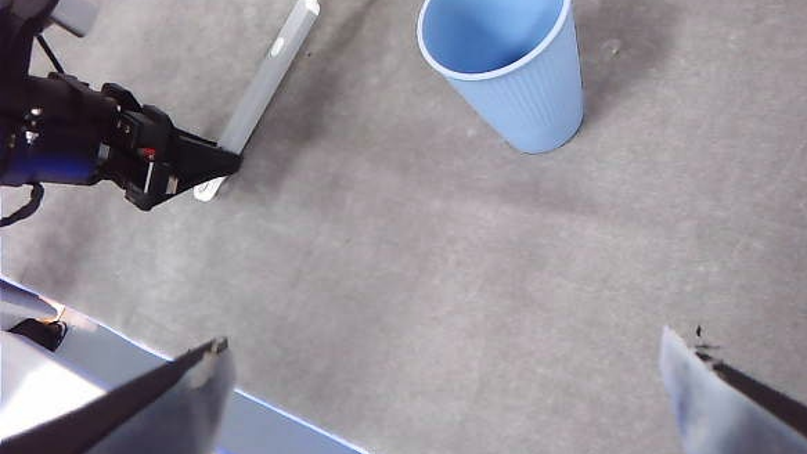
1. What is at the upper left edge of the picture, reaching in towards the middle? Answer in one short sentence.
It is a black robot arm with a gripper.
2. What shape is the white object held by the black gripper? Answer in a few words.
Long, thin bar
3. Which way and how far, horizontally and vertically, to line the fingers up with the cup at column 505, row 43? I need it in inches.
1.3 right / 1.7 up
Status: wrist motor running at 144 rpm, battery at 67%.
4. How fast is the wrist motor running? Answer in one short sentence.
The wrist motor is running at 144 rpm.
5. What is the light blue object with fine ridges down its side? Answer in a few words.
A cup
